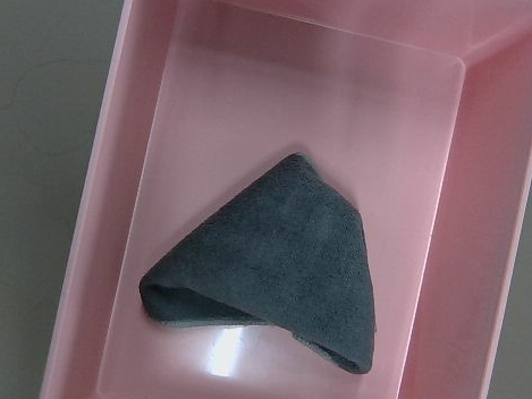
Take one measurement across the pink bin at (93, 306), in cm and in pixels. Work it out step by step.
Actual size ≈ 24.6 cm
Edges: (85, 187), (510, 275)
Apparent size = √((510 − 85)² + (275 − 187)²) = 434 px
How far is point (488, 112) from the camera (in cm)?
36.1
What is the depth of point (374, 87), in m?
0.400
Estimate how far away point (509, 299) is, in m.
0.412
